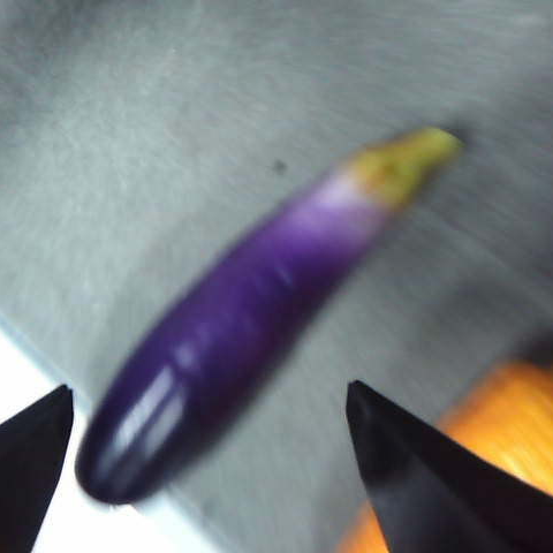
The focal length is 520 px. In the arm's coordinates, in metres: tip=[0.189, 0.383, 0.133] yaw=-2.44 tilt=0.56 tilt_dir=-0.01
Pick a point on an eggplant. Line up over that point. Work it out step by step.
Eggplant: at (247, 317)
Where the gripper would land: (317, 344)
Gap right in the picture: about -0.022 m
Gap up in the picture: about 0.012 m
Picture right, in the arm's axes = (cos(yaw), sin(yaw)) = (cos(-2.44), sin(-2.44)) = (-0.764, -0.645)
Picture up, in the arm's axes = (-sin(yaw), cos(yaw)) = (0.645, -0.764)
Move = gap right * picture right + gap up * picture up = -0.022 * (-0.764, -0.645) + 0.012 * (0.645, -0.764) = (0.025, 0.005) m
Target = tip + move = (0.189, 0.383) + (0.025, 0.005) = (0.214, 0.388) m
Length of the move = sqrt(0.025^2 + 0.005^2) = 0.025 m
Lined up before the move (within 0.02 m)? 0.025 >= 0.02, so no
